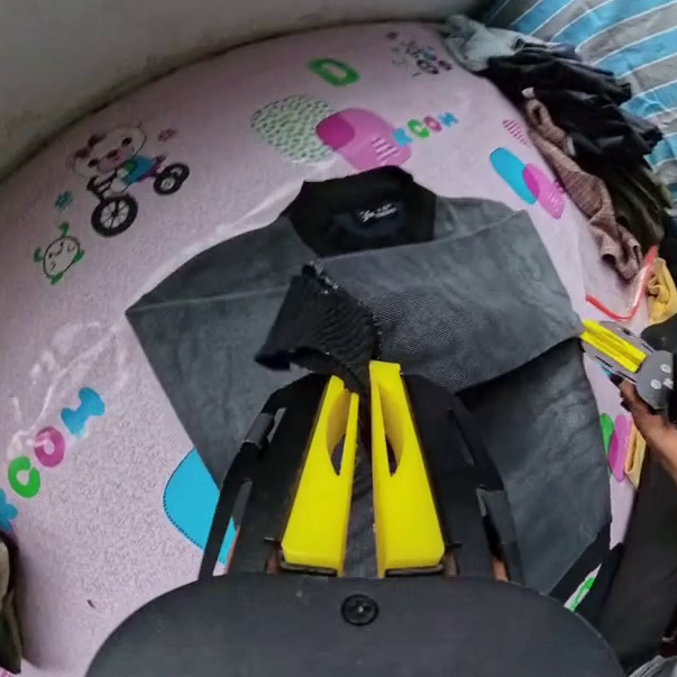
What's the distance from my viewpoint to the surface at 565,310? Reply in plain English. Depth: 0.393 m.
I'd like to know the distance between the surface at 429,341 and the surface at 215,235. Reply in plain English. That's roughly 0.239 m.
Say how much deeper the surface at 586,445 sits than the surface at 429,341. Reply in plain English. The surface at 586,445 is 0.068 m farther back.
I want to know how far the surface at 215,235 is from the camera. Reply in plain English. Depth: 0.296 m.
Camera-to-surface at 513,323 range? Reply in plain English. I'd say 0.347 m.
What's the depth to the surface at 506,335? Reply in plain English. The camera is 0.340 m from the surface at 506,335.
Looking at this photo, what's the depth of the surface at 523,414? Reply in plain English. Depth: 0.348 m.
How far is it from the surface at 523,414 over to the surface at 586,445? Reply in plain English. Just about 0.167 m.
